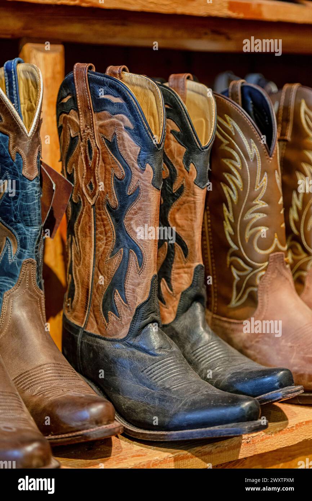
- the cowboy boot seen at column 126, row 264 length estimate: 368 mm.
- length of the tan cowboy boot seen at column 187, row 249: 330 mm.
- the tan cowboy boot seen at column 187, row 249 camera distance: 910 mm.
